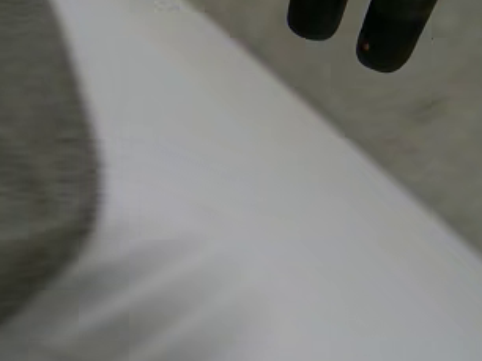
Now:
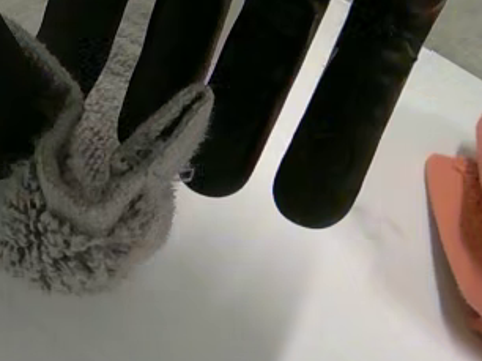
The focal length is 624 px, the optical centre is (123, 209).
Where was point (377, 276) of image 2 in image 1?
out of view
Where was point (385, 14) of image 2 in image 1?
moved
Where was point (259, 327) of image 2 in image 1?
out of view
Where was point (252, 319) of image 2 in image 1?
out of view
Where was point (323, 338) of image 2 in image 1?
out of view
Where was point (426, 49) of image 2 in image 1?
out of view
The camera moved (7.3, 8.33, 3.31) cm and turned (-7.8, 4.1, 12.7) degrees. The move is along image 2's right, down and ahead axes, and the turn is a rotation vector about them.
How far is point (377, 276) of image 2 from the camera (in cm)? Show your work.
Same point in image 1: out of view, so can't triangulate
Depth ≈ 23.6 cm
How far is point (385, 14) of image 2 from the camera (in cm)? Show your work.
Same point in image 1: it moved, so can't triangulate
Depth ≈ 11.3 cm
